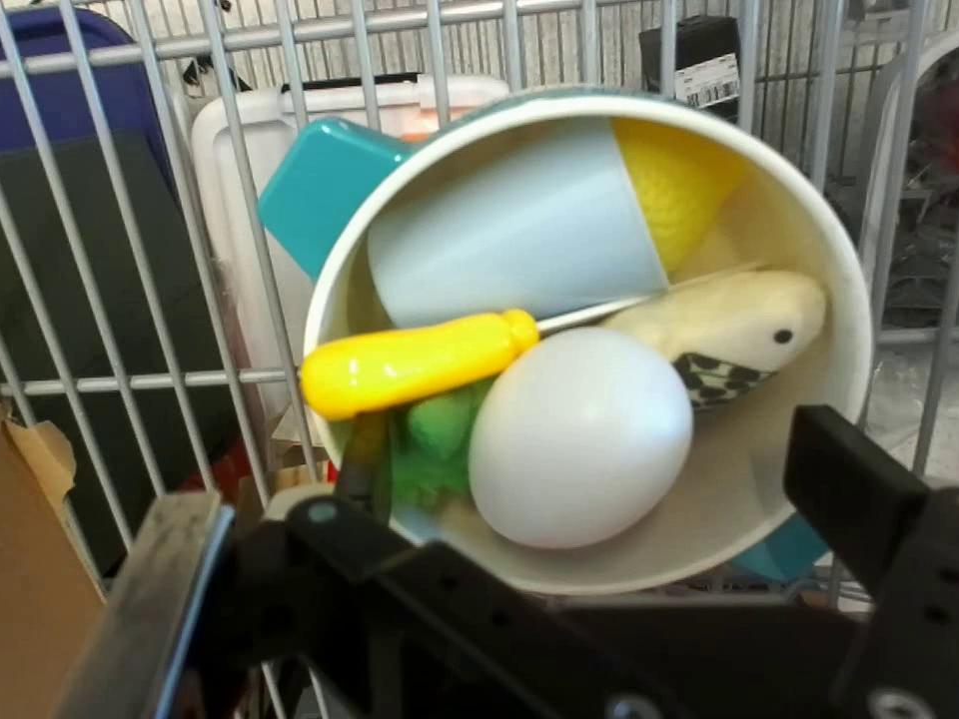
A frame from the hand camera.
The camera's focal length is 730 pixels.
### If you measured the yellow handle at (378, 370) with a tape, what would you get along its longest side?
54 mm.

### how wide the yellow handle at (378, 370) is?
16 mm.

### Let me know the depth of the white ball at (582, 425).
148 mm.

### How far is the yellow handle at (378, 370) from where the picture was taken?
158 mm.

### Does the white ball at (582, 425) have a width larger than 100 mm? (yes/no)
No.

